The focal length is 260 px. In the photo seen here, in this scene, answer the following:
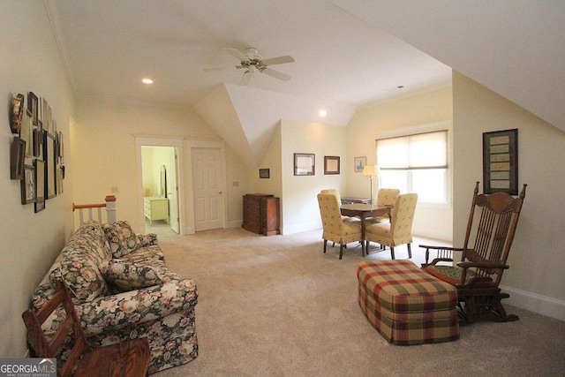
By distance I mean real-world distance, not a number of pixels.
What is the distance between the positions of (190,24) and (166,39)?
0.45m

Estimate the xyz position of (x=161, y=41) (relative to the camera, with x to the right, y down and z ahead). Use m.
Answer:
(-1.35, -1.65, 2.93)

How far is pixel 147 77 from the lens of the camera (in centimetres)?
399

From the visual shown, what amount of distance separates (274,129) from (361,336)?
4375 mm

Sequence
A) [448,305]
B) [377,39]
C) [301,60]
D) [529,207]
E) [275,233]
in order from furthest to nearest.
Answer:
[275,233] → [301,60] → [377,39] → [529,207] → [448,305]

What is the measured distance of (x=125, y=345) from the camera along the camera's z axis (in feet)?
4.67

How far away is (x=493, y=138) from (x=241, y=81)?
2.89 meters

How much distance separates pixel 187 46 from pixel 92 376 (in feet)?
10.3

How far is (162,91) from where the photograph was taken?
4652 mm

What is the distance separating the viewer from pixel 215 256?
4180 millimetres

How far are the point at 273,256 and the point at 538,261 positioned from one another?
10.0 ft

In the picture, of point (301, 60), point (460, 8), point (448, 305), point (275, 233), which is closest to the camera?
point (460, 8)

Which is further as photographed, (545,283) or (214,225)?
(214,225)

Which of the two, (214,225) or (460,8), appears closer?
(460,8)

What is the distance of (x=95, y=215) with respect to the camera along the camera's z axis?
4840mm

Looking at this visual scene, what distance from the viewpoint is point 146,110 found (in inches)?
209

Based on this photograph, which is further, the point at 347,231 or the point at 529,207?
the point at 347,231

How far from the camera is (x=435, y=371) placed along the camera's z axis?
5.55 feet

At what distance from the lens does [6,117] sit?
1.30 meters

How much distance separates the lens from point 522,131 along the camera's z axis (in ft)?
7.80

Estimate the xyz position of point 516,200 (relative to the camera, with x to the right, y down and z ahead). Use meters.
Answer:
(1.90, 0.10, 2.13)

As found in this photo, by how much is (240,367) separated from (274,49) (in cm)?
325

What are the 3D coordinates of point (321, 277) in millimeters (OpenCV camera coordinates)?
(486, 1103, 3236)
